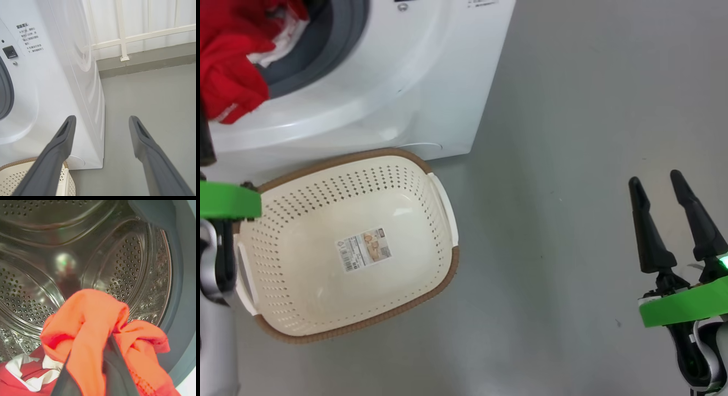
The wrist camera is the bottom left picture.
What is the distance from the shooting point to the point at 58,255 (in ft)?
1.539

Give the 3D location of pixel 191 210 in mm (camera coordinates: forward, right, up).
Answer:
(134, 71, 67)

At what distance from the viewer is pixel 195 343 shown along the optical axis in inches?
7.08

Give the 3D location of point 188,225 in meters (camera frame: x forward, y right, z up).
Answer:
(0.147, 0.076, 0.060)

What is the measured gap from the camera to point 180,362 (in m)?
0.188

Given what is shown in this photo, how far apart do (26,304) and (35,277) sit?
0.081m

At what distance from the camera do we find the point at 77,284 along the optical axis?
1.652 feet

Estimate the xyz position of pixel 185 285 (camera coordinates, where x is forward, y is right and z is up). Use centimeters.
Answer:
(17.9, 9.2, 1.3)

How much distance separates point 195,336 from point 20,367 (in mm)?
227

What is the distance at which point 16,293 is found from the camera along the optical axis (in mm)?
476

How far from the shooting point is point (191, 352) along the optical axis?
0.184 m

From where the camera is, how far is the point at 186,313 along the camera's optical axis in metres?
0.183

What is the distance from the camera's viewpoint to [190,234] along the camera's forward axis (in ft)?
0.493

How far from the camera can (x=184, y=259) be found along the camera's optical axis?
171mm

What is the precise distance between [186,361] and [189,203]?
0.520 feet

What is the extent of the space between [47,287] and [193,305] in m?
0.407
